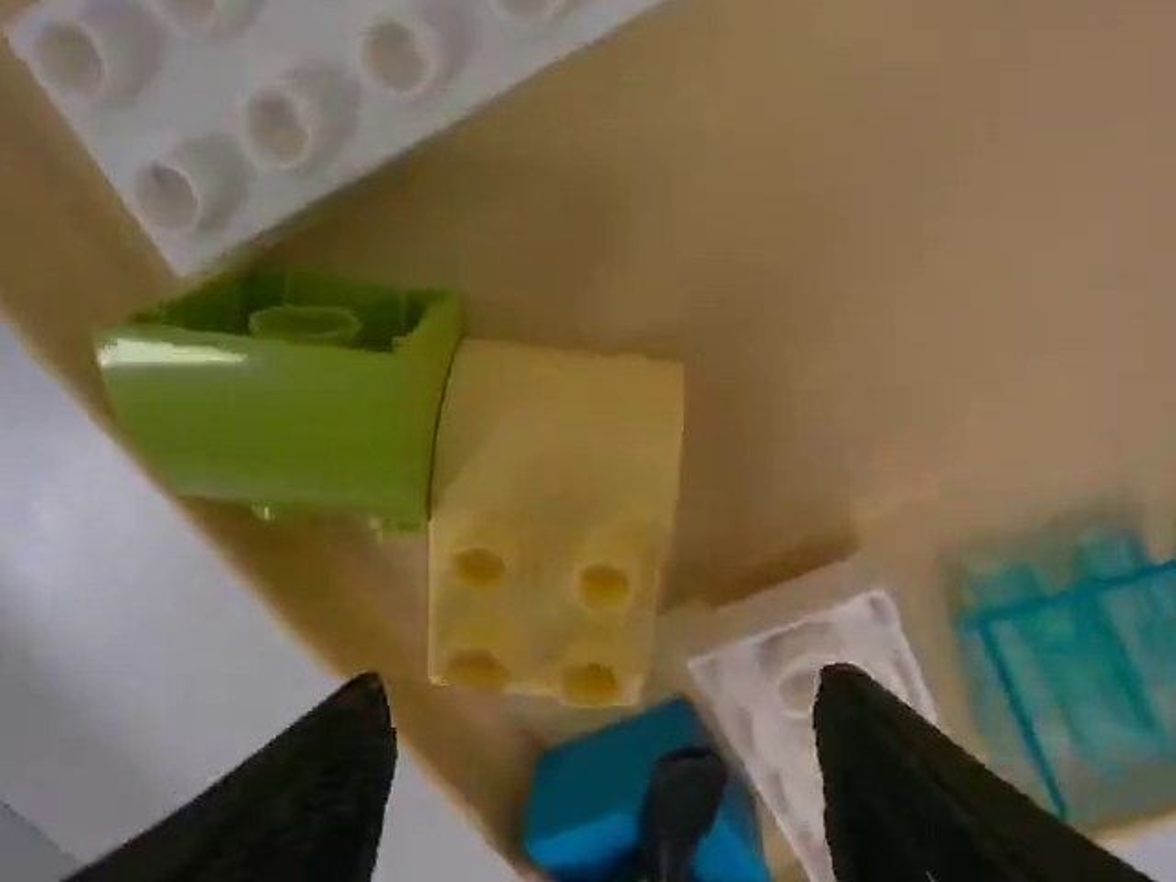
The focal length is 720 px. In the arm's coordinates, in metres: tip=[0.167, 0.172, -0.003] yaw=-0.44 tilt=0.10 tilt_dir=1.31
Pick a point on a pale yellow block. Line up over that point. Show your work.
Pale yellow block: at (555, 526)
Where the gripper would land: (608, 663)
Offset right in the picture ≈ -0.007 m
Offset up in the picture ≈ 0.022 m
Picture right, in the arm's axes = (cos(yaw), sin(yaw)) = (cos(-0.44), sin(-0.44)) = (0.905, -0.426)
Picture up, in the arm's axes = (-sin(yaw), cos(yaw)) = (0.426, 0.905)
Move = offset right · picture right + offset up · picture up = -0.007 · (0.905, -0.426) + 0.022 · (0.426, 0.905) = (0.003, 0.023) m
Goal = tip + move = (0.167, 0.172) + (0.003, 0.023) = (0.170, 0.195) m
Distance to move = √(0.003² + 0.023²) = 0.023 m
Lined up already (within 0.02 m)? 0.023 ≥ 0.02, so no
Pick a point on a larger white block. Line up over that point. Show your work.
Larger white block: at (313, 92)
Where the gripper would land: (608, 663)
Offset right in the picture ≈ -0.034 m
Offset up in the picture ≈ 0.076 m
Picture right, in the arm's axes = (cos(yaw), sin(yaw)) = (cos(-0.44), sin(-0.44)) = (0.905, -0.426)
Picture up, in the arm's axes = (-sin(yaw), cos(yaw)) = (0.426, 0.905)
Move = offset right · picture right + offset up · picture up = -0.034 · (0.905, -0.426) + 0.076 · (0.426, 0.905) = (0.002, 0.083) m
Goal = tip + move = (0.167, 0.172) + (0.002, 0.083) = (0.169, 0.255) m
Distance to move = √(0.002² + 0.083²) = 0.083 m
Lined up already (within 0.02 m)? 0.083 ≥ 0.02, so no
